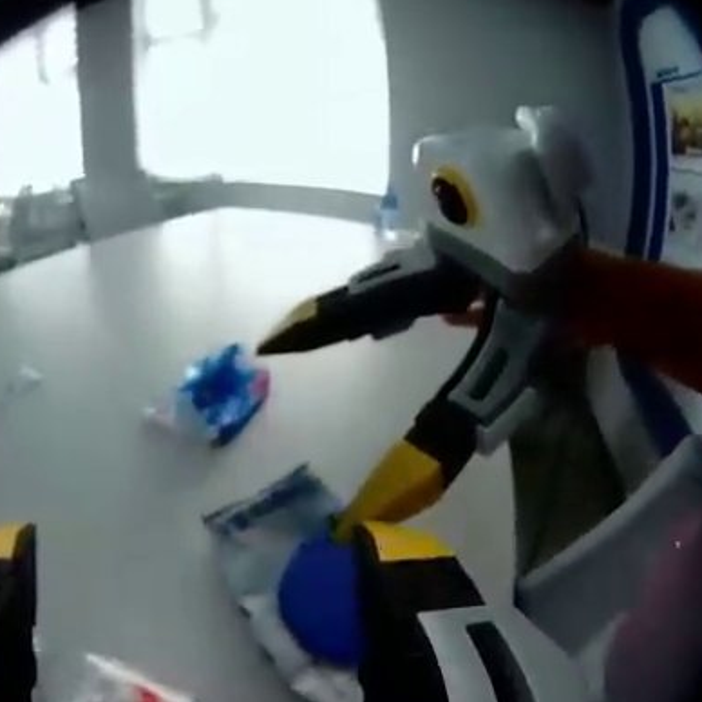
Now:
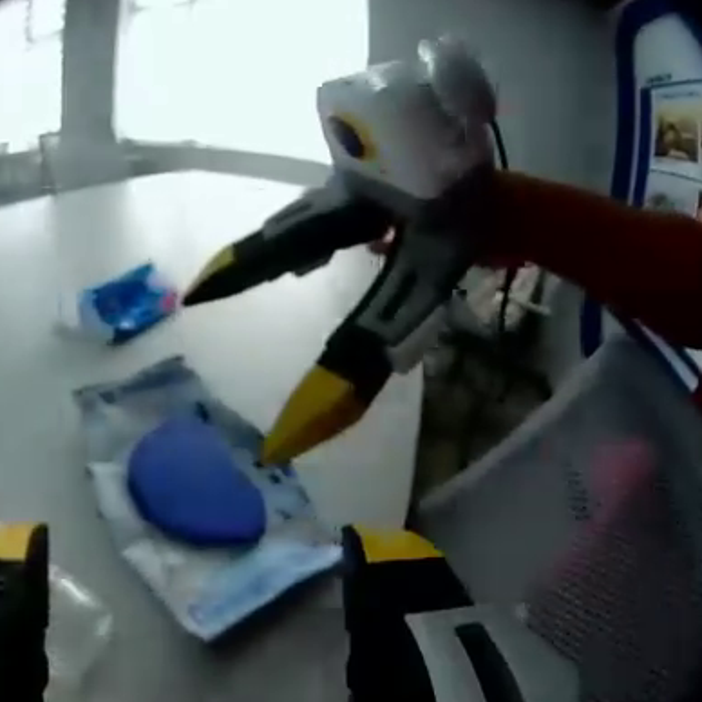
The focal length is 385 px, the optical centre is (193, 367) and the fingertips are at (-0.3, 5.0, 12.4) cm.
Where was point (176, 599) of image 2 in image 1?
out of view
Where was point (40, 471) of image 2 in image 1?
[178, 610]
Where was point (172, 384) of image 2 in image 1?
[302, 498]
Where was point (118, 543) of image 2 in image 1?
[287, 678]
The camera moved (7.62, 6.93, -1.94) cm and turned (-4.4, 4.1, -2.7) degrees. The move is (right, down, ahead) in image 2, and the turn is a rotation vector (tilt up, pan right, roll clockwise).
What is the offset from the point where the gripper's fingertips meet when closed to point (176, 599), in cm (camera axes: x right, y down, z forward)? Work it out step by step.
In image 1: out of view, so can't triangulate
Depth by eye ≈ 16.7 cm
Right of the camera ≈ -0.8 cm
Down from the camera ≈ 11.6 cm
From the fingertips = (right, down, depth) - fingertips = (-0.8, 11.6, 16.7) - (-0.3, 5.0, 12.4) = (-0.5, 6.6, 4.3) cm
Between the fingers? no
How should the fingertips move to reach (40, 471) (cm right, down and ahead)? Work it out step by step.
In image 1: (178, 610)
Lens distortion: too large to triangulate
Depth by eye ≈ 25.2 cm
Right of the camera ≈ -10.9 cm
Down from the camera ≈ 7.4 cm
From the fingertips = (right, down, depth) - fingertips = (-10.9, 7.4, 25.2) - (-0.3, 5.0, 12.4) = (-10.6, 2.4, 12.8) cm
Between the fingers? no
